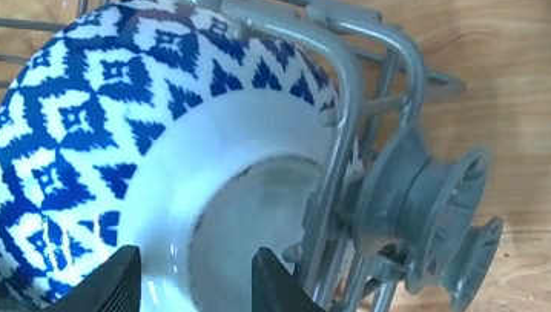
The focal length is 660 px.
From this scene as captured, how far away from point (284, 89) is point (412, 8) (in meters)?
0.075

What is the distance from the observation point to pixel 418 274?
0.153 m

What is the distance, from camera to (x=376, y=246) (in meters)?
0.150

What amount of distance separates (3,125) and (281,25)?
72 mm

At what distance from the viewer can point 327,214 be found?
0.148m

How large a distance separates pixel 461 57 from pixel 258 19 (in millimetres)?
86

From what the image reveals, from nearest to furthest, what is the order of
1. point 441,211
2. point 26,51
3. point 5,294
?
point 441,211 < point 5,294 < point 26,51

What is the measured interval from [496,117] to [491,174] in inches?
0.69

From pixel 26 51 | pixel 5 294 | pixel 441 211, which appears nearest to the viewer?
pixel 441 211

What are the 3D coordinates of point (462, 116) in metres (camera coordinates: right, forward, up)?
(0.058, 0.212, 0.012)

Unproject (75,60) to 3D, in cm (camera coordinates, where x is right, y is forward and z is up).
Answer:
(-4.8, 15.5, 2.3)

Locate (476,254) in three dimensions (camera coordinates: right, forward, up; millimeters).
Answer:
(48, 163, -24)

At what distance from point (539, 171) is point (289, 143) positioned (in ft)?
0.293

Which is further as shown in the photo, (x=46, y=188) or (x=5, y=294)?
(x=5, y=294)

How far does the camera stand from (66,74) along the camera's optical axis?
0.504ft

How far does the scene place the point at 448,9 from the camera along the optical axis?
0.209m

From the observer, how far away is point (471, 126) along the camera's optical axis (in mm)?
211

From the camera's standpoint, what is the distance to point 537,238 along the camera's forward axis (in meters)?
0.206

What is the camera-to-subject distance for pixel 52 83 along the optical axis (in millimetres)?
154

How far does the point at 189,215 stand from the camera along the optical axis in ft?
0.472

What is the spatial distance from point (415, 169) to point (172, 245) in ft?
0.184

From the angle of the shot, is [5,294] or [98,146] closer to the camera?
[98,146]
